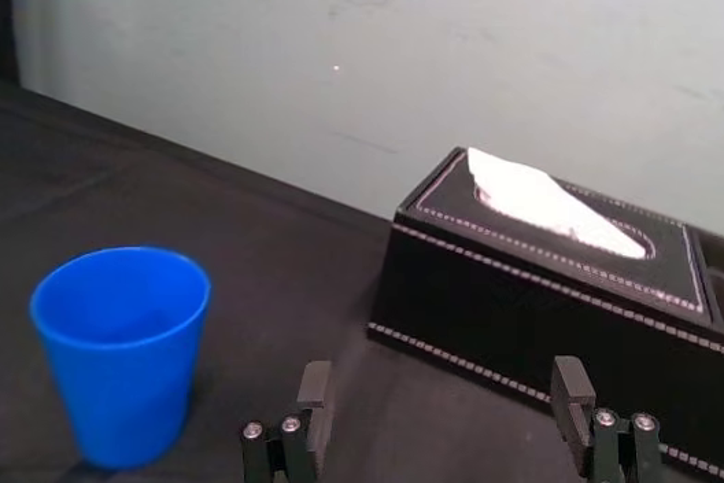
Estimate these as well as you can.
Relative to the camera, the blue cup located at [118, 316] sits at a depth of 0.252 meters.
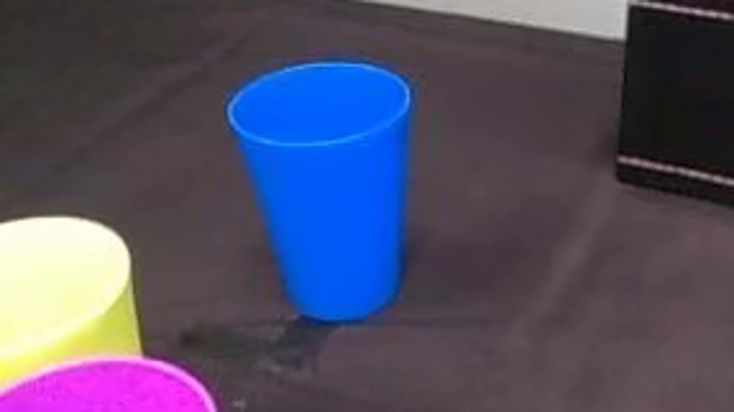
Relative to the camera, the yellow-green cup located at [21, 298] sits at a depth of 0.301 meters.
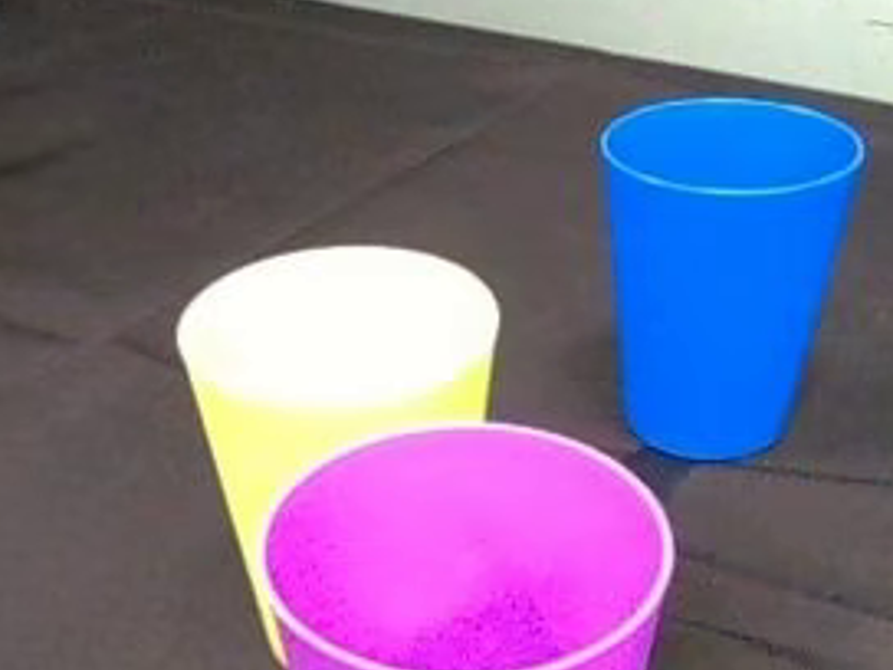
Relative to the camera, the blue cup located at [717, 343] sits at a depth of 0.324 meters.
